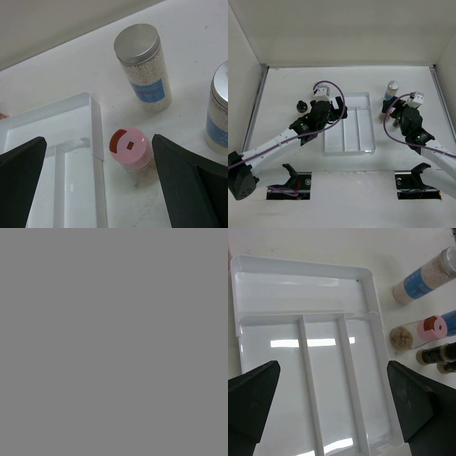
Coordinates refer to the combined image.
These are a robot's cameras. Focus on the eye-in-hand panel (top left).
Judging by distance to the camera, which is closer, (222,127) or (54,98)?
(222,127)

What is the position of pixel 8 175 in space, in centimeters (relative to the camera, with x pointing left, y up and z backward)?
(5.2, -3.1, -8.9)

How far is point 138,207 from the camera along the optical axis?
0.936ft

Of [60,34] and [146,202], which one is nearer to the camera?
[146,202]

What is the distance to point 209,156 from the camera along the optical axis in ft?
0.930

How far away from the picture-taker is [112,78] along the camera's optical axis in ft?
1.387

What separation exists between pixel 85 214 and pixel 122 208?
6.5 cm

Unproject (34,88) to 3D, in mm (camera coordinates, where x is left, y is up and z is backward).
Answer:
(223, 73, -516)

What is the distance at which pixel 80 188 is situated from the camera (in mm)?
329

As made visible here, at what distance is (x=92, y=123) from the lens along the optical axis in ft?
1.120

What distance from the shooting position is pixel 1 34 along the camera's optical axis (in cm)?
54.7

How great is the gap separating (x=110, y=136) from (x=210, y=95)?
20.9cm

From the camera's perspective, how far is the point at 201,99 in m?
0.328

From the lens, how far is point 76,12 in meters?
0.513

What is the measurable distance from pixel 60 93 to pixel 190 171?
16.64 inches

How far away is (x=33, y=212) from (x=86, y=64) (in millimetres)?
351

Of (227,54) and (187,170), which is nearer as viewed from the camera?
(187,170)
